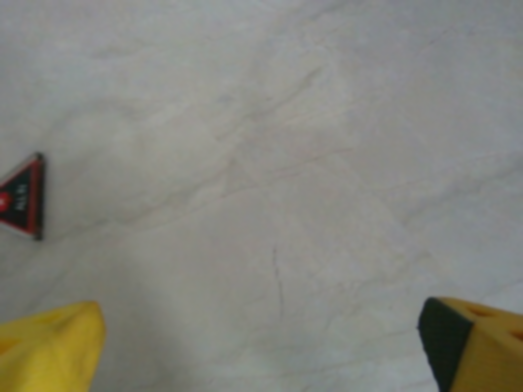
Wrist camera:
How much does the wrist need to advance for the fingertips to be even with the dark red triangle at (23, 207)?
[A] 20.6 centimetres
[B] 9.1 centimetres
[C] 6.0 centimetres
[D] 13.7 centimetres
D
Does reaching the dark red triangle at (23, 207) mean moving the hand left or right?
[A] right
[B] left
B
